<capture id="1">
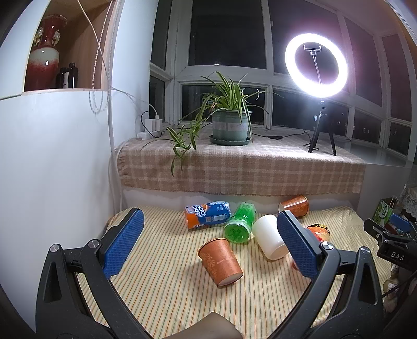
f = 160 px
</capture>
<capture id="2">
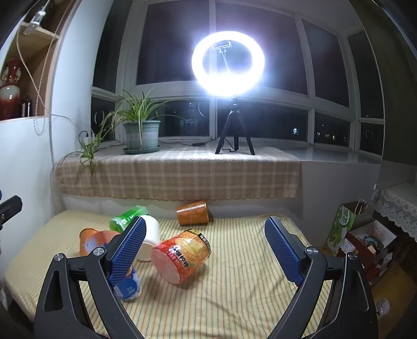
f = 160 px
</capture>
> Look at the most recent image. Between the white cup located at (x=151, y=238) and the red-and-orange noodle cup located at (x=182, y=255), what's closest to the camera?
The red-and-orange noodle cup.
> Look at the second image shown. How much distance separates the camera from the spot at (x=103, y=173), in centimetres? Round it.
46 centimeters.
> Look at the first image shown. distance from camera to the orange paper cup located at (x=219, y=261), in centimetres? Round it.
26 centimeters.
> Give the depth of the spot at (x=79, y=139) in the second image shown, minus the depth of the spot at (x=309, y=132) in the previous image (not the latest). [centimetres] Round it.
-51 centimeters.
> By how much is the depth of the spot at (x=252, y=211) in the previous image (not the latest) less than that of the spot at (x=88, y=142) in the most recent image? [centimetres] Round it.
21 centimeters.
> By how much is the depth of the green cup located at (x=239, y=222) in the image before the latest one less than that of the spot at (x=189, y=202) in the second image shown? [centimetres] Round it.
14 centimeters.
